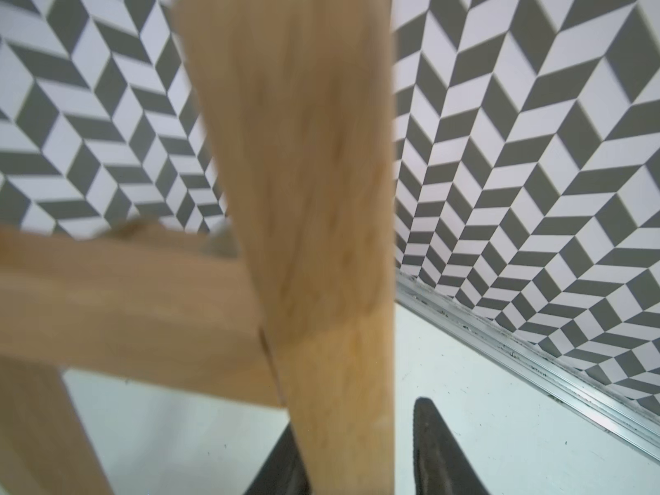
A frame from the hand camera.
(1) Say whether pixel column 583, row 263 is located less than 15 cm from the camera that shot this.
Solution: No.
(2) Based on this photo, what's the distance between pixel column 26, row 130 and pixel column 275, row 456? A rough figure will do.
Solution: Just about 27 cm.
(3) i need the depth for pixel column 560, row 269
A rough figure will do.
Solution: I'd say 27 cm.
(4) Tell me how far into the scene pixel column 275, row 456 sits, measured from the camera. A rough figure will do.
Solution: Estimated at 7 cm.
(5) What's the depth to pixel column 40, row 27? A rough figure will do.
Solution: I'd estimate 18 cm.
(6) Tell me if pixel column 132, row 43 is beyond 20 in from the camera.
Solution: No.
